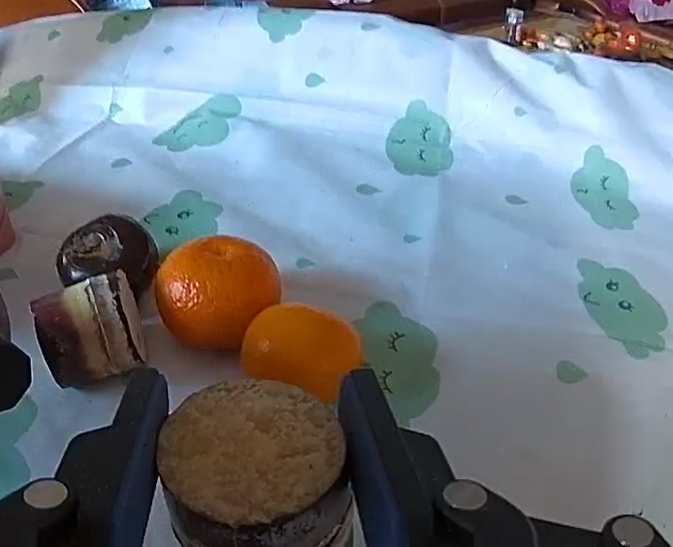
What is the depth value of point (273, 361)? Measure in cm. 18.4 centimeters.
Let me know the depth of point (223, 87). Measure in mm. 389 millimeters.
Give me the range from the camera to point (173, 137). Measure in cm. 36.6 centimeters.
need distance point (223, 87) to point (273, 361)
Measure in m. 0.267 meters.
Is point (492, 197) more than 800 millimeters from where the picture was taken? No.
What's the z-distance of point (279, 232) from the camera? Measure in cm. 28.1 centimeters.
